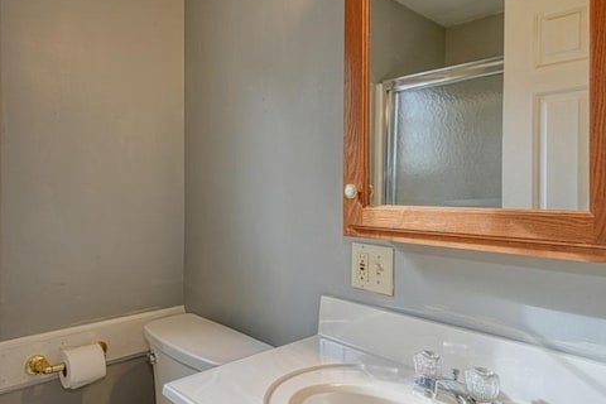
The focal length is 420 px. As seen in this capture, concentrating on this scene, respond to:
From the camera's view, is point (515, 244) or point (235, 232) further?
point (235, 232)

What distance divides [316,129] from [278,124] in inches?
5.9

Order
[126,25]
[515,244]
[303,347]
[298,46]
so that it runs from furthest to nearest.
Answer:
[126,25]
[298,46]
[303,347]
[515,244]

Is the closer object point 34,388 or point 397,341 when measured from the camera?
point 397,341

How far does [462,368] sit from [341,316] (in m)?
0.31

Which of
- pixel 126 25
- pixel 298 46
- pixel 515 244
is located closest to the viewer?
pixel 515 244

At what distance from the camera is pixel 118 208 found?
56.3 inches

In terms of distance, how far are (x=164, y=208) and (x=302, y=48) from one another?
0.78m

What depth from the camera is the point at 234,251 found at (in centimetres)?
142

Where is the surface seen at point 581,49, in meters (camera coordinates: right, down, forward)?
(0.42, -0.23, 0.69)

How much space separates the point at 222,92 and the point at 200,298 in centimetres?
76

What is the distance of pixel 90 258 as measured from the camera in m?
1.36

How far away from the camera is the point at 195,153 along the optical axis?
5.19 ft

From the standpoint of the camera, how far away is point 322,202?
1.17 m

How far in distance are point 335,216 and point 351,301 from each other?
0.73ft

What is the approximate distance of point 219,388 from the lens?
80 centimetres

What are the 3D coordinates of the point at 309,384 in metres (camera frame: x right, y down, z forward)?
(0.01, 0.37, 0.85)

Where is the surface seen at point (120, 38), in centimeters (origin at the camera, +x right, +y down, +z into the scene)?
(-64, -57, 143)

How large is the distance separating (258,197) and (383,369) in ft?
2.10

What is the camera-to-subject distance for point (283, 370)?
2.94 ft

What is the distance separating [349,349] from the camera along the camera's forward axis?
1.04 metres

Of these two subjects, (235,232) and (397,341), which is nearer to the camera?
(397,341)

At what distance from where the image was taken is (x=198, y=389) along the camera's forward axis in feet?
2.60
